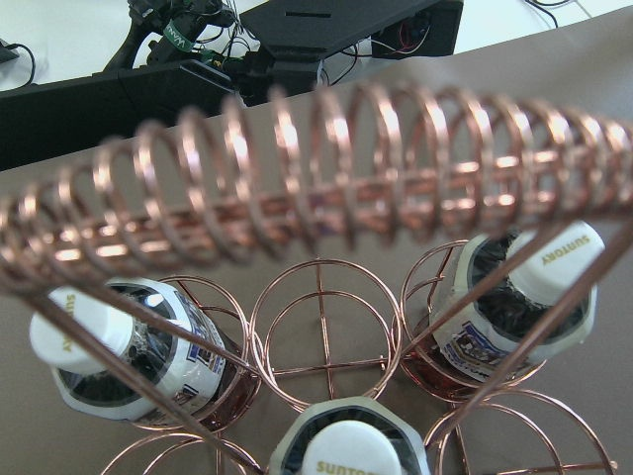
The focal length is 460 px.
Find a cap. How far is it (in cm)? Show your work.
Pixel: (550, 271)
Edge pixels: (524, 294), (598, 235)
Size in pixels = √((598 − 524)² + (294 − 235)²) = 95 px
True size ≈ 3.4 cm
Depth = focal length × true size / size in pixels = 460 × 3.4 / 95 = 16.5 cm
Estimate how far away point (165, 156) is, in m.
0.460
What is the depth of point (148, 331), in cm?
18.4
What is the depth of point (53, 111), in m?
0.467
